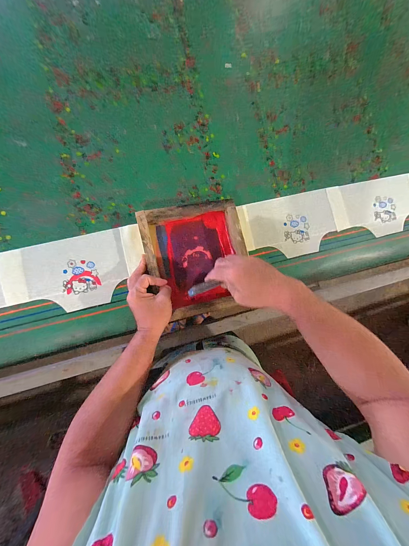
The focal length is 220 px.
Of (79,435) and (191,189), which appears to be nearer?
(79,435)

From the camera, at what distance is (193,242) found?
1.794 feet

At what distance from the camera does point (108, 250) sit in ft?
1.662

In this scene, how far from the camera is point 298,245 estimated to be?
0.596 metres

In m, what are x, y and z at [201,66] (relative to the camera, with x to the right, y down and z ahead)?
(-0.010, -0.556, 0.598)

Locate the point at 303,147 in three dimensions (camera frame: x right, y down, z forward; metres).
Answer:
(0.275, -0.348, 0.622)

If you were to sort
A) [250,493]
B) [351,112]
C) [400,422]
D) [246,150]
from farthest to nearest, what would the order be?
[351,112], [246,150], [400,422], [250,493]

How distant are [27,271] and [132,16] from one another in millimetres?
696

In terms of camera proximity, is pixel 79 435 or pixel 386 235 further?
pixel 386 235

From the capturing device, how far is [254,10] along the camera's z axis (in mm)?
646

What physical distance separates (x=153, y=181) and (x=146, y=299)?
30.3cm

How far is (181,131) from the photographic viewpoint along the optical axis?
1.856ft

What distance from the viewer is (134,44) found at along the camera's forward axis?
0.566m

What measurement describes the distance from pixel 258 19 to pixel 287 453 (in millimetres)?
1016

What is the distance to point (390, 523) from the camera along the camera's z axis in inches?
7.34

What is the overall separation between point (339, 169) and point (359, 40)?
431 millimetres

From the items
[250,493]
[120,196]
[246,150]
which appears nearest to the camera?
[250,493]

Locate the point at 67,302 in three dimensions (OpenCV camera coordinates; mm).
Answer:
(-309, 65, 478)

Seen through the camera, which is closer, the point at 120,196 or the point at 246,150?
the point at 120,196

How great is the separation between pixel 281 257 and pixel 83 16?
0.786 m

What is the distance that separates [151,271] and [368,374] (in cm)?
42.1

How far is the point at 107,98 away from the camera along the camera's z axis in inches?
21.32

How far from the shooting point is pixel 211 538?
187 mm
